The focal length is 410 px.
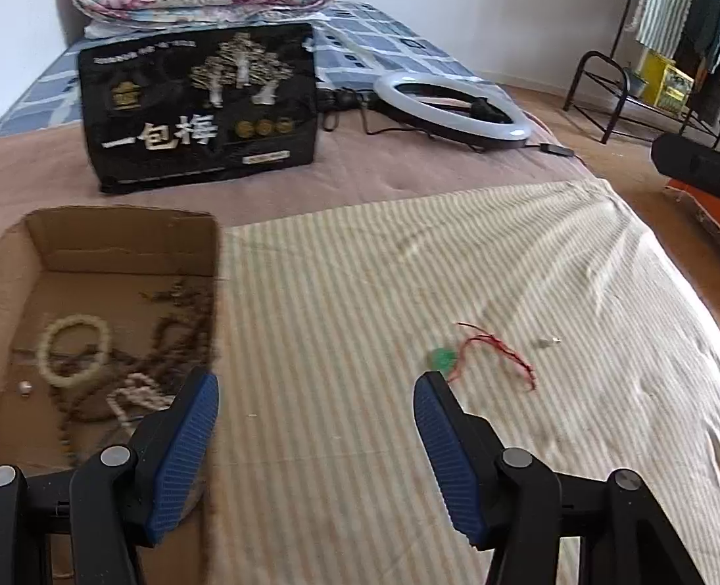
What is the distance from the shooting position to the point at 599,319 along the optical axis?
1.124 feet

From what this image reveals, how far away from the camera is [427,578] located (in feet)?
0.617

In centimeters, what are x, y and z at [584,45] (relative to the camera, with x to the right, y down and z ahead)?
(130.8, -133.3, 169.9)

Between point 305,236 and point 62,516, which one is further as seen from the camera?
point 305,236

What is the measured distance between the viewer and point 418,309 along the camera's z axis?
31.5 centimetres

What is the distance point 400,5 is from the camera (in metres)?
1.391

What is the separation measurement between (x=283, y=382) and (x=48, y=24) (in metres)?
1.038

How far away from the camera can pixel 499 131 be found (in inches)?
19.55

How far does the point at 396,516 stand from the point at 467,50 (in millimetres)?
1975

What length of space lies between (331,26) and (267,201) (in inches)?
33.98

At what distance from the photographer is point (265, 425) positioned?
0.233m

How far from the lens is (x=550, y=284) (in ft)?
1.187

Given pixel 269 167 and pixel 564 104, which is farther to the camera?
pixel 564 104

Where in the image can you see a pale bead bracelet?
(75, 350)

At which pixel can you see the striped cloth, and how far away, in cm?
(377,267), 33.5 cm

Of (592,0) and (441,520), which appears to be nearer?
(441,520)

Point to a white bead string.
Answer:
(133, 395)

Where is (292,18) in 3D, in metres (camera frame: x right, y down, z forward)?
(-0.168, -0.768, 0.939)

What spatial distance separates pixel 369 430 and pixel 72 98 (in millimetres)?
710

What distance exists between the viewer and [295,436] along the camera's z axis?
9.14 inches
